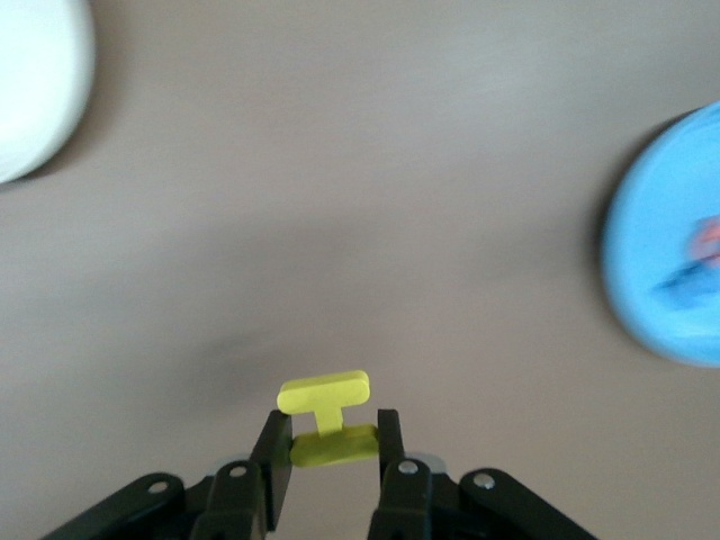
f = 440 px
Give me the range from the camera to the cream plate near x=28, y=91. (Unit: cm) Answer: 29.6 centimetres or so.
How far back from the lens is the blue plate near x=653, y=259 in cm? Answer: Somewhere near 32.6 centimetres.
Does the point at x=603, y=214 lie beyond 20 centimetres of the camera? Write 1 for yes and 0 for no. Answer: 1
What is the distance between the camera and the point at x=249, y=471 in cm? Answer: 11.4 centimetres or so.
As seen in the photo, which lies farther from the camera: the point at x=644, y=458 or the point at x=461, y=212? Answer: The point at x=644, y=458 is further away.
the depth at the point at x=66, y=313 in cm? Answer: About 34.0 centimetres from the camera.
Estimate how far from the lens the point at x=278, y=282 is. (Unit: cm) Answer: Roughly 33.6 centimetres from the viewpoint.
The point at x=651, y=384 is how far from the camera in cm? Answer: About 35.7 centimetres.
